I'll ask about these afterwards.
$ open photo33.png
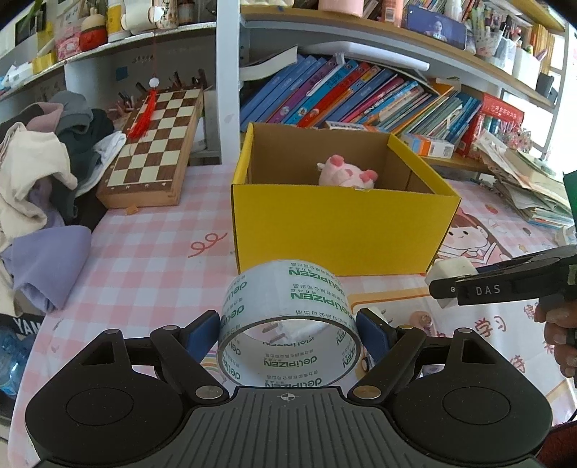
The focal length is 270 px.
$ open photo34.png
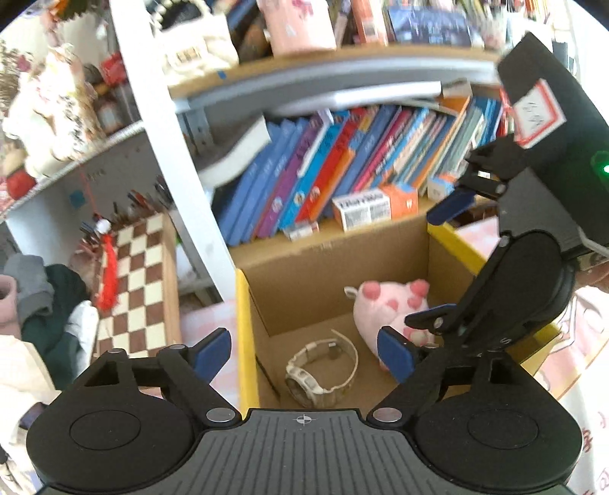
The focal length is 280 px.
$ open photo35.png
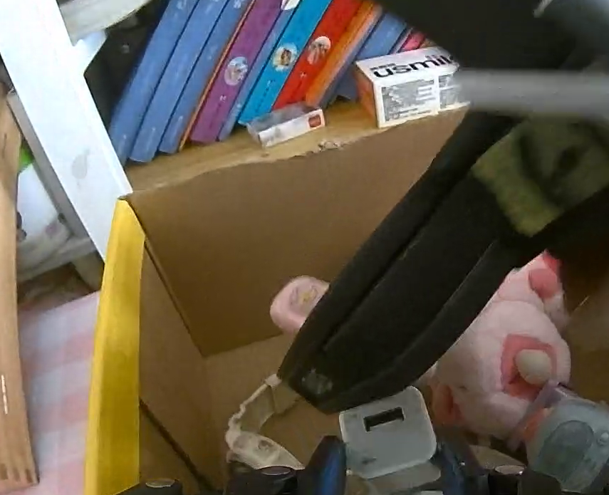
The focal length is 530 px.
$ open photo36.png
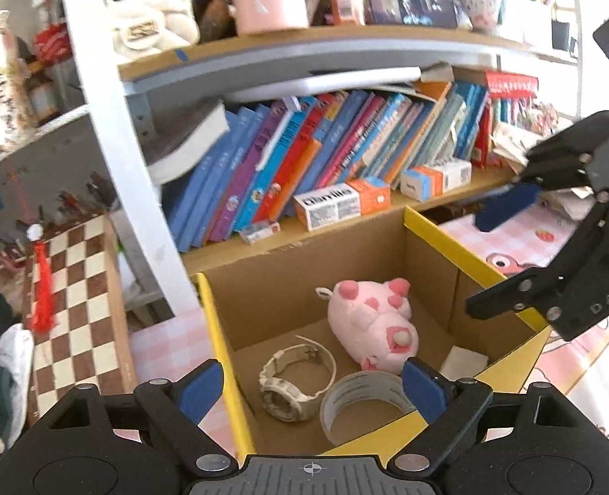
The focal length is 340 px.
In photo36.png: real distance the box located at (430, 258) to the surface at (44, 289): 45.9 cm.
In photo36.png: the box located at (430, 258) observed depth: 34.1 cm.
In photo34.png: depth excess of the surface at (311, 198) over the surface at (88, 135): 19.6 cm.
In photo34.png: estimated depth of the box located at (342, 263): 32.2 cm.
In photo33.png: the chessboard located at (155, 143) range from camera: 39.8 cm.
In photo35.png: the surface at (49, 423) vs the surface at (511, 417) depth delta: 11.0 cm.
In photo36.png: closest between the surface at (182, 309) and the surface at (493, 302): The surface at (493, 302).
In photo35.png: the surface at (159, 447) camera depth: 18.1 cm.
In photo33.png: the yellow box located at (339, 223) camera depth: 25.5 cm.
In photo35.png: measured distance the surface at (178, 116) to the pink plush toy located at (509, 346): 32.2 cm.
